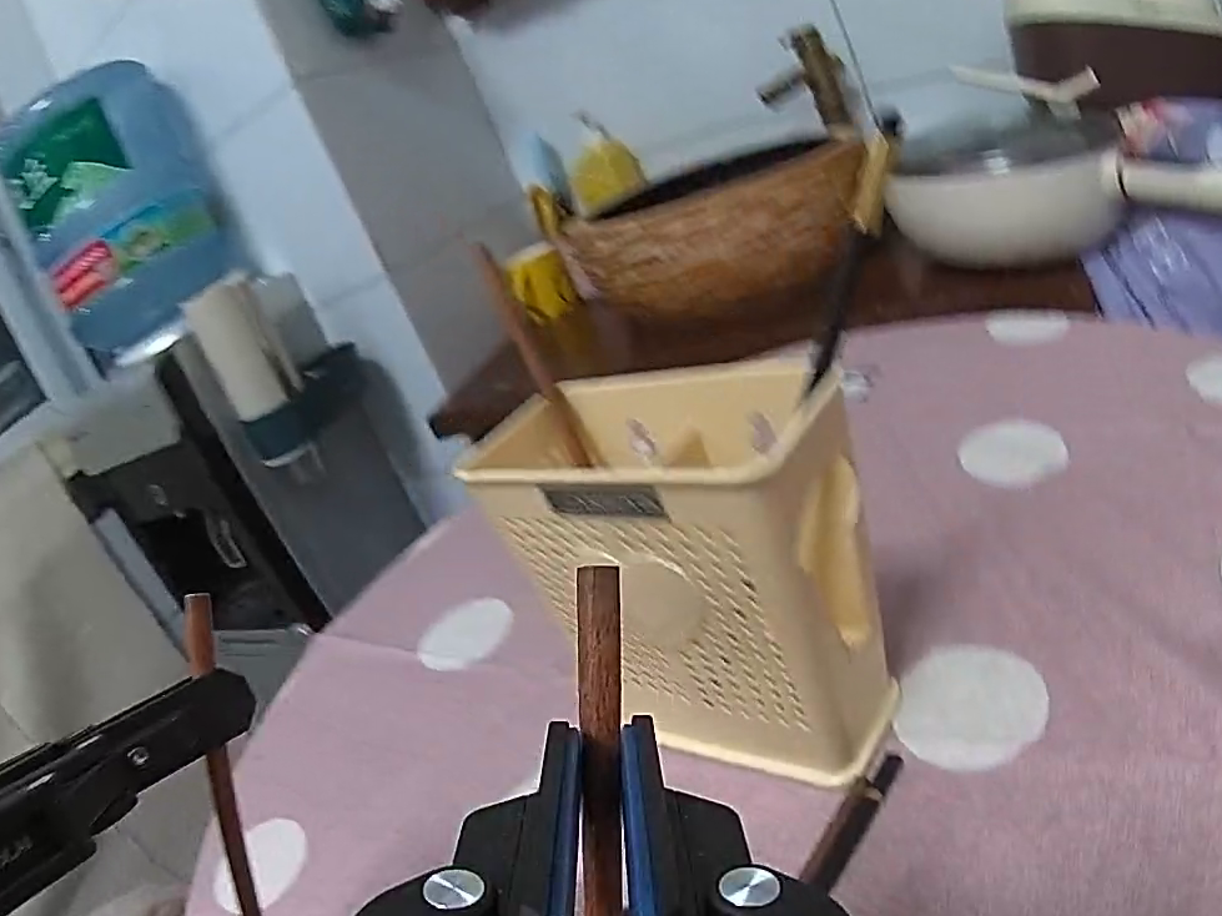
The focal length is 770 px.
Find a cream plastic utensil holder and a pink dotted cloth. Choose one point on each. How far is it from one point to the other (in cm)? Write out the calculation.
Cream plastic utensil holder: pixel (718, 501), depth ≈ 22.7 cm
Pink dotted cloth: pixel (1211, 653), depth ≈ 25.1 cm
Difference in the image plane ≈ 23.4 cm
Depth difference = 25.1 - 22.7 = 2.4 cm
Straight-line distance = √(difference in the image plane² + depth difference²) = √(23.4² + 2.4²) = 23.5 cm
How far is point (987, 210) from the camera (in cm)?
59.8
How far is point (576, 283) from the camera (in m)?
1.144
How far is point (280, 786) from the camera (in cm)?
44.4
